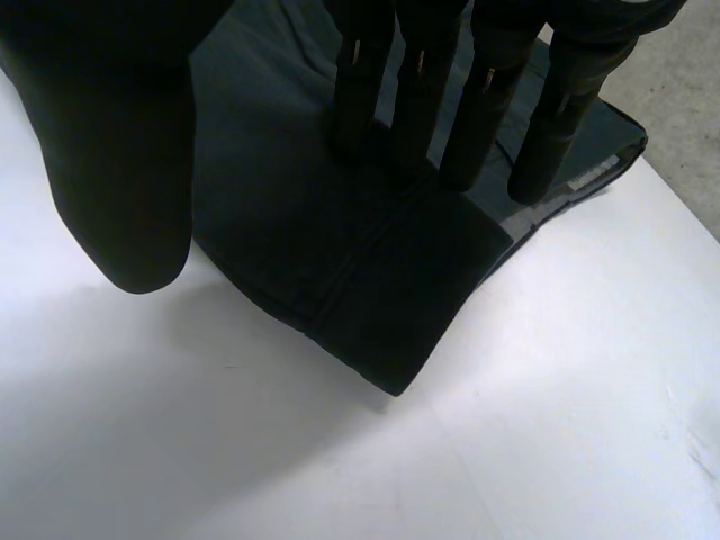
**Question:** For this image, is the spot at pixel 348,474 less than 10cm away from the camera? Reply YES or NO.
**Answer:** NO

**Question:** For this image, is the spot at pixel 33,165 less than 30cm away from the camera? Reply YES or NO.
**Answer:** YES

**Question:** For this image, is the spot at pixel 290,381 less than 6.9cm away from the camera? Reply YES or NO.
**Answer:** NO

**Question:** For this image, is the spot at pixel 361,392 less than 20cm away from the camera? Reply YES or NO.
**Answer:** YES

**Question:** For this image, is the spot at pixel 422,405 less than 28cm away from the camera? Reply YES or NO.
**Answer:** YES

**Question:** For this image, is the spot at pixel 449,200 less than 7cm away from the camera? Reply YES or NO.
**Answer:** NO

